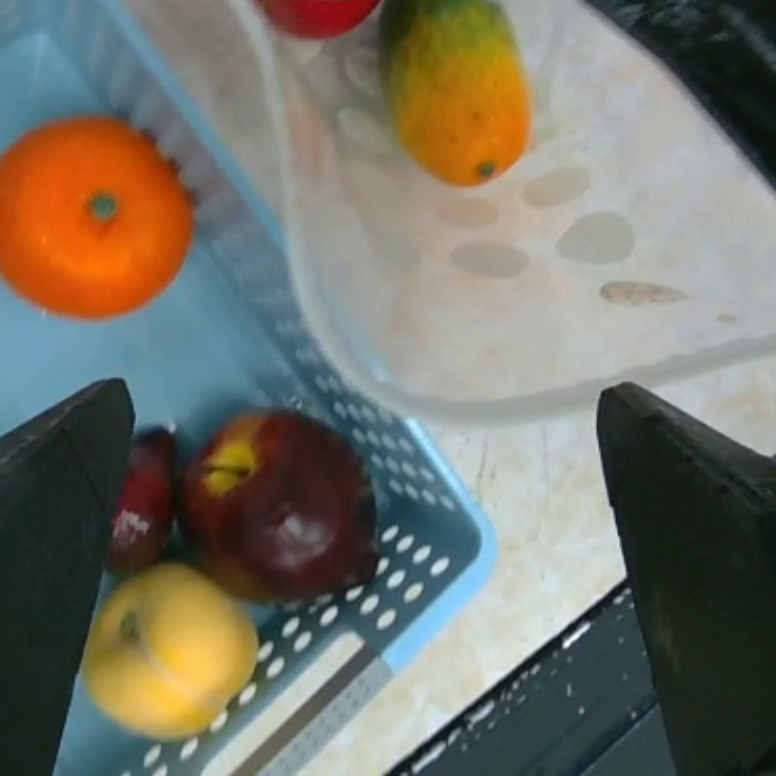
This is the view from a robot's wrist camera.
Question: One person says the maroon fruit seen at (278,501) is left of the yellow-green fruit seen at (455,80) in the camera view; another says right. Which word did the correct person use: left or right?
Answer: Left

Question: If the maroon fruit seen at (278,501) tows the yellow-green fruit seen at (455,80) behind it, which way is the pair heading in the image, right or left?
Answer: Left

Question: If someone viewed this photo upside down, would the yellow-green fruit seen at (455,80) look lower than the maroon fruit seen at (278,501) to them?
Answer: Yes

